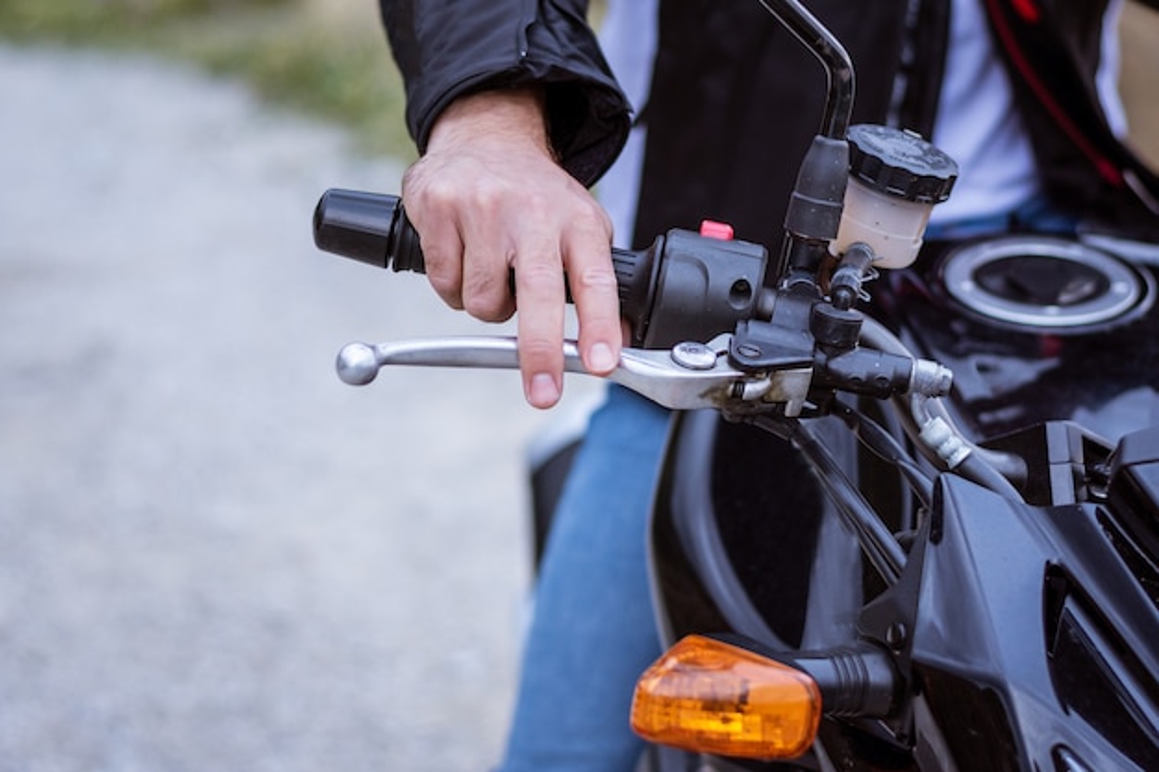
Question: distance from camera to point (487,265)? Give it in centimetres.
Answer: ~83.7 cm

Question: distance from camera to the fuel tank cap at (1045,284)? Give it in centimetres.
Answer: ~104.2 cm

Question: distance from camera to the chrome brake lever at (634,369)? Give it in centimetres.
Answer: ~78.7 cm

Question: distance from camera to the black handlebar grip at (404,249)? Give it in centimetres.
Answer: ~85.7 cm

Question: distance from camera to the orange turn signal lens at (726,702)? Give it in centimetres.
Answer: ~72.6 cm

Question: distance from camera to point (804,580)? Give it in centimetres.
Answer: ~91.2 cm

